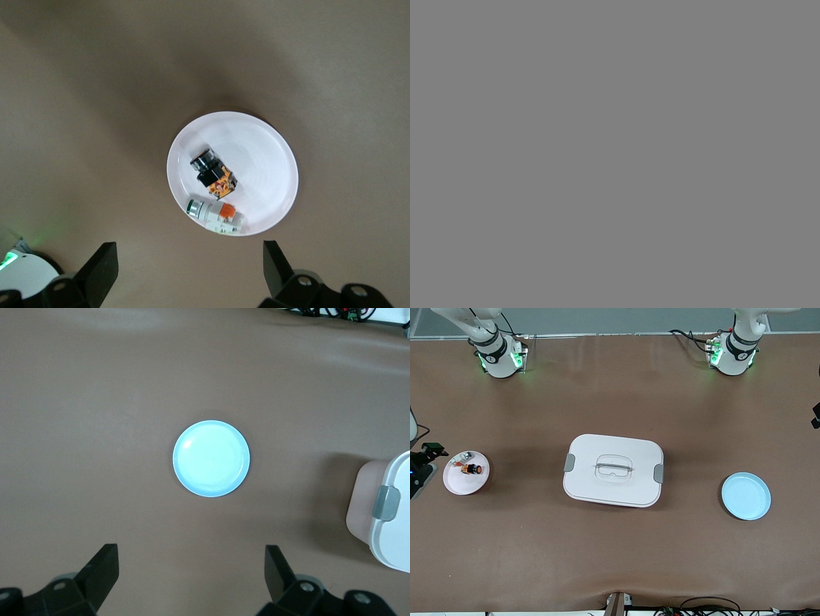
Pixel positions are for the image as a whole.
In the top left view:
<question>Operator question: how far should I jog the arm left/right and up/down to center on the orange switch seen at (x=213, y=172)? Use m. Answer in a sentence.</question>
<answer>The gripper is lined up with the orange switch seen at (x=213, y=172) once it moves 0.022 meters to the right and 0.015 meters up.</answer>
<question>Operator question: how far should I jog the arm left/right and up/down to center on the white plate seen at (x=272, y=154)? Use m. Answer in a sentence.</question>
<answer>The gripper is lined up with the white plate seen at (x=272, y=154) once it moves 0.101 meters to the right and 0.041 meters up.</answer>
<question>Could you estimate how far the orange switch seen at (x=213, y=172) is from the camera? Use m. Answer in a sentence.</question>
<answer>The orange switch seen at (x=213, y=172) sits 0.337 meters from the camera.</answer>
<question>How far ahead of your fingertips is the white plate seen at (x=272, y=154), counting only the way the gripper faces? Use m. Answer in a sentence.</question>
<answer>Ignoring sideways offset, the white plate seen at (x=272, y=154) is ahead of the fingertips along the gripper's axis by 0.174 meters.</answer>
